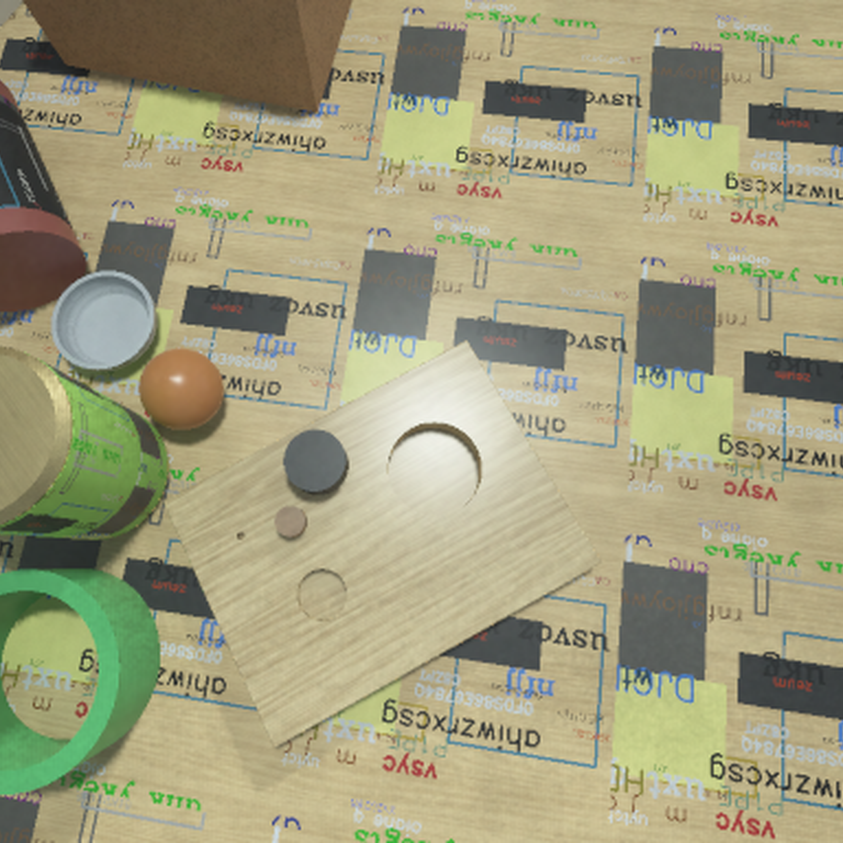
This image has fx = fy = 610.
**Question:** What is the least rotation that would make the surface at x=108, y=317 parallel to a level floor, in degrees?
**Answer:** 0

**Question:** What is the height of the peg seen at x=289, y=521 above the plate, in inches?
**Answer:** 0.3

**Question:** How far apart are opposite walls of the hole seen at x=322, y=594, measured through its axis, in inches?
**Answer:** 1.0

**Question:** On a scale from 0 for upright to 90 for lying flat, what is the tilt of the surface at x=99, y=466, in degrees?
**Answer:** 0

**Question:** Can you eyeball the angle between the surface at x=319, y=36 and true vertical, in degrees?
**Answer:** 0

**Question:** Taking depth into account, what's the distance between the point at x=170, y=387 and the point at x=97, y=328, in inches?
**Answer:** 3.4

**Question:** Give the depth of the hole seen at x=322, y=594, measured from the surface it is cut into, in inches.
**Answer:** 0.3

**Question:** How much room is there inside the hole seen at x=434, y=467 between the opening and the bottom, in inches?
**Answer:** 0.6

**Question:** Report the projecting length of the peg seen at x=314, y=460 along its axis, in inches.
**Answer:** 0.7

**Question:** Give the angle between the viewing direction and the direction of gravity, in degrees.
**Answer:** 13

